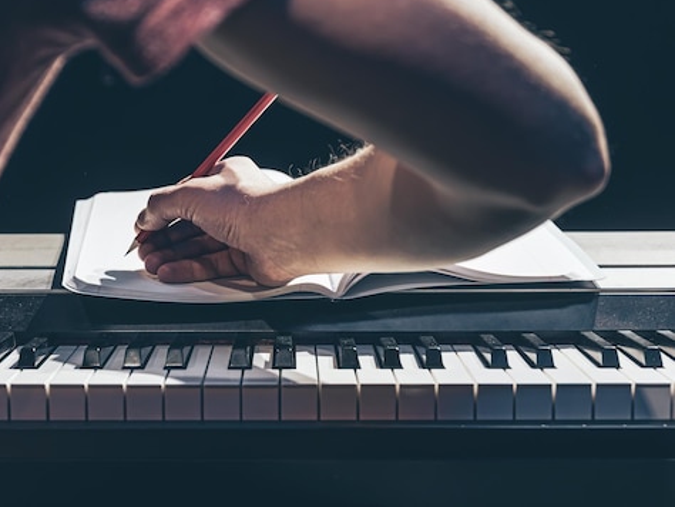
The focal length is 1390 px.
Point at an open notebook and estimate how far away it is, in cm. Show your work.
Position in the image: (135, 284)
Edge pixels: (67, 258), (601, 275)
Span in pixels = sqrt((601 - 67)^2 + (275 - 258)^2) = 534 px
Physical span: about 34.5 cm
Distance = focal length * physical span / span in pixels = 1390 * 34.5 / 534 = 89.8 cm
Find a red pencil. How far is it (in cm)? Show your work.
Position in the image: (220, 151)
Edge pixels: (124, 254), (272, 93)
Span in pixels = sqrt((272 - 124)^2 + (254 - 93)^2) = 219 px
Physical span: about 13.4 cm
Distance = focal length * physical span / span in pixels = 1390 * 13.4 / 219 = 85.1 cm
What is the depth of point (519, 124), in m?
0.451
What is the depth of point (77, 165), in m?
1.054
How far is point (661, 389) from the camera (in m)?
0.834
